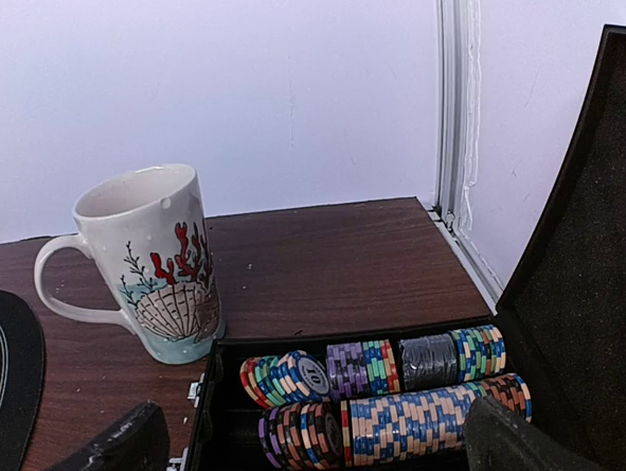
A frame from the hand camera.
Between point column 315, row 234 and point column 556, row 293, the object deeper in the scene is point column 315, row 234.
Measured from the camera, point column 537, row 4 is nine inches away.
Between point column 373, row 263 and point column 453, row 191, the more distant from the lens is point column 453, row 191.
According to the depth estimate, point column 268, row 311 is twelve inches from the camera.
